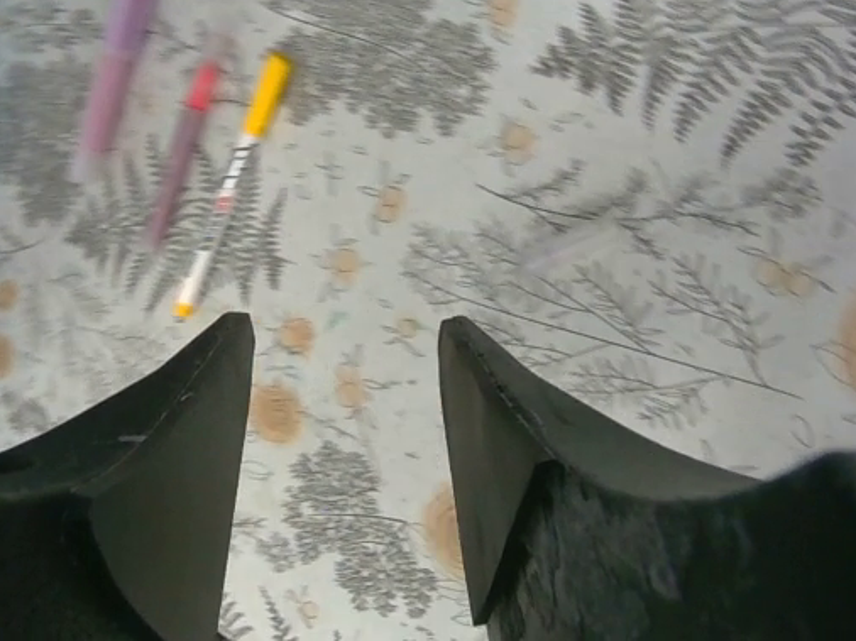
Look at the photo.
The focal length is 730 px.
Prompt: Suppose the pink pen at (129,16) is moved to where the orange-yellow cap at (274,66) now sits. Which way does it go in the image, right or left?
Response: right

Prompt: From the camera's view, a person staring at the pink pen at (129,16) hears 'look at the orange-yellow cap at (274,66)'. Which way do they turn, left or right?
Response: right

